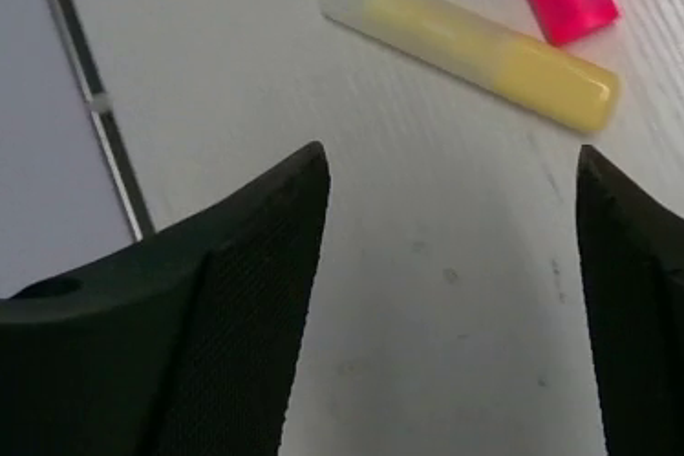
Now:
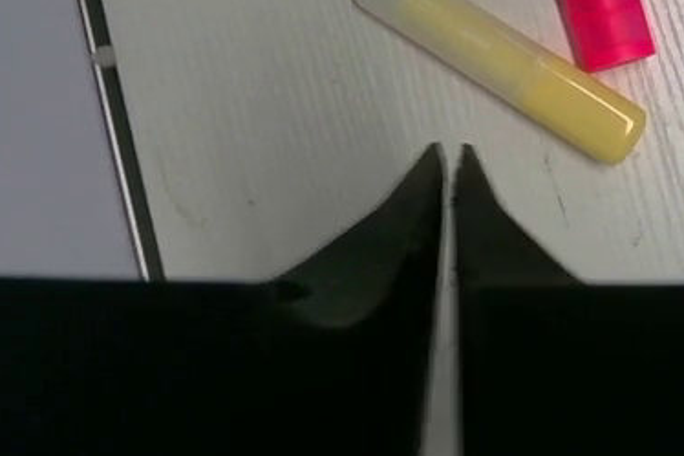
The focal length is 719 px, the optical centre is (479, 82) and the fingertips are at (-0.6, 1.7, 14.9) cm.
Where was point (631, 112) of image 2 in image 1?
[606, 79]
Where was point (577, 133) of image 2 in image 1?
[555, 108]
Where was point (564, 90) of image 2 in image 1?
[535, 67]
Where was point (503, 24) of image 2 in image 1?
[466, 12]
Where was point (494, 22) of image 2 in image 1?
[457, 11]
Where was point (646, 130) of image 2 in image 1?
[624, 95]
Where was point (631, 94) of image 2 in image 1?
[604, 61]
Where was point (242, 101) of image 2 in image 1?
[233, 126]
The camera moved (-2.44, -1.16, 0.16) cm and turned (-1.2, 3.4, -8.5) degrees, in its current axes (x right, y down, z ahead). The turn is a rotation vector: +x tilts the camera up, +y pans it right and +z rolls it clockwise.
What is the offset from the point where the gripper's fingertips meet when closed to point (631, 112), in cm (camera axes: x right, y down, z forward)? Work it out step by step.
Same point in image 1: (606, 79)
Lens distortion: small
With the camera's turn undone = (606, 79) rotated by (1.2, -3.4, 8.5) degrees = (563, 80)
Disparity in x = 563 - 631 = -68 px
Pixels from centre = 563 - 479 = 84 px
Depth = (focal length * move right - pixels from centre * move ahead) / disparity = (719 * (-2.44) - 84 * 0.16) / (-68) = (-1754.36 - 13.44) / (-68) = -1767.8 / (-68) = 26.0 cm
Right of the camera = (x - centre x) * depth / focal length = (631 - 479) * 26.0 / 719 = 5.5 cm
Down from the camera = (y - centre y) * depth / focal length = (112 - 82) * 26.0 / 719 = 1.1 cm
From the fingertips = (right, down, depth) - fingertips = (5.5, 1.1, 26.0) - (-0.6, 1.7, 14.9) = (6.1, -0.6, 11.1) cm
Would closing now pinch that exact spot? no
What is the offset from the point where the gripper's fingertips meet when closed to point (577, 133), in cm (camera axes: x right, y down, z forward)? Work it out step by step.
Same point in image 1: (555, 108)
Lens distortion: small
With the camera's turn undone = (555, 108) rotated by (1.2, -3.4, 8.5) degrees = (509, 101)
Disparity in x = 509 - 577 = -68 px
Pixels from centre = 509 - 479 = 30 px
Depth = (focal length * move right - pixels from centre * move ahead) / disparity = (719 * (-2.44) - 30 * 0.16) / (-68) = (-1754.36 - 4.8) / (-68) = -1759.16 / (-68) = 25.9 cm
Right of the camera = (x - centre x) * depth / focal length = (577 - 479) * 25.9 / 719 = 3.5 cm
Down from the camera = (y - centre y) * depth / focal length = (133 - 82) * 25.9 / 719 = 1.8 cm
From the fingertips = (right, down, depth) - fingertips = (3.5, 1.8, 25.9) - (-0.6, 1.7, 14.9) = (4.1, 0.1, 11.0) cm
Would closing now pinch that exact spot? no
